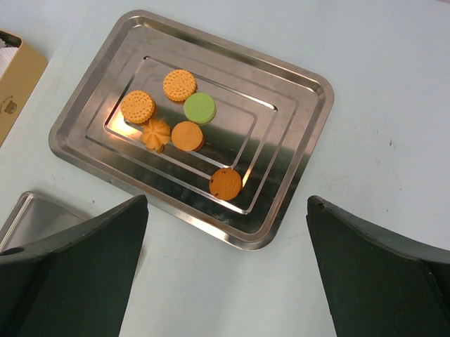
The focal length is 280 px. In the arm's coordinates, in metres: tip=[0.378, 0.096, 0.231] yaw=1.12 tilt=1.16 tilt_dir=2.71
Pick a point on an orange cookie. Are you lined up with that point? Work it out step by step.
Orange cookie: pixel (226, 182)
Where the gripper would land if lowered vertically: (239, 227)
Error right in the image ≈ -0.015 m
Error up in the image ≈ 0.056 m
Image right, in the arm's axes = (cos(yaw), sin(yaw)) = (cos(1.12), sin(1.12)) = (0.436, 0.900)
Image up, in the arm's axes = (-sin(yaw), cos(yaw)) = (-0.900, 0.436)
Move = error right · image right + error up · image up = -0.015 · (0.436, 0.900) + 0.056 · (-0.900, 0.436) = (-0.057, 0.011) m
Goal = tip + move = (0.378, 0.096) + (-0.057, 0.011) = (0.321, 0.107) m
Length of the move = √((-0.057)² + 0.011²) = 0.058 m
Lined up (within 0.02 m)? 0.058 ≥ 0.02, so no
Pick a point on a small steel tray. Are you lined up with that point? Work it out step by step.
Small steel tray: pixel (274, 104)
Where the gripper would land if lowered vertically: (239, 227)
Error right in the image ≈ 0.054 m
Error up in the image ≈ 0.167 m
Image right, in the arm's axes = (cos(yaw), sin(yaw)) = (cos(1.12), sin(1.12)) = (0.436, 0.900)
Image up, in the arm's axes = (-sin(yaw), cos(yaw)) = (-0.900, 0.436)
Move = error right · image right + error up · image up = 0.054 · (0.436, 0.900) + 0.167 · (-0.900, 0.436) = (-0.127, 0.121) m
Goal = tip + move = (0.378, 0.096) + (-0.127, 0.121) = (0.251, 0.217) m
Length of the move = √((-0.127)² + 0.121²) = 0.175 m
Lined up (within 0.02 m)? 0.175 ≥ 0.02, so no
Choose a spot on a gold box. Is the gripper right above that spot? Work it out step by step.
Gold box: pixel (22, 74)
Where the gripper would land if lowered vertically: (239, 227)
Error right in the image ≈ -0.309 m
Error up in the image ≈ 0.219 m
Image right, in the arm's axes = (cos(yaw), sin(yaw)) = (cos(1.12), sin(1.12)) = (0.436, 0.900)
Image up, in the arm's axes = (-sin(yaw), cos(yaw)) = (-0.900, 0.436)
Move = error right · image right + error up · image up = -0.309 · (0.436, 0.900) + 0.219 · (-0.900, 0.436) = (-0.332, -0.183) m
Goal = tip + move = (0.378, 0.096) + (-0.332, -0.183) = (0.046, -0.087) m
Length of the move = √((-0.332)² + (-0.183)²) = 0.379 m
Lined up (within 0.02 m)? 0.379 ≥ 0.02, so no
